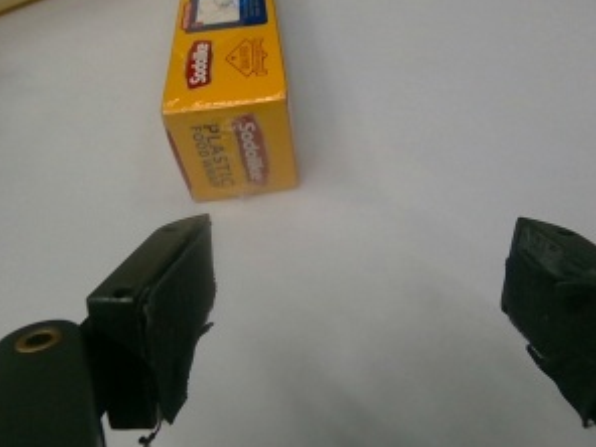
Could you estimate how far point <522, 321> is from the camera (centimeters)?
About 8.9 centimeters
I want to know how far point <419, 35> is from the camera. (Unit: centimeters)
About 30.8 centimeters
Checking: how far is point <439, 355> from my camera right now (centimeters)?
About 15.7 centimeters
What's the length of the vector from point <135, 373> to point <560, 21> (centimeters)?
About 36.0 centimeters
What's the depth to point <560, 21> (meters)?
About 0.305 meters
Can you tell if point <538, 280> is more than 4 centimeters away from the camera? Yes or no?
Yes
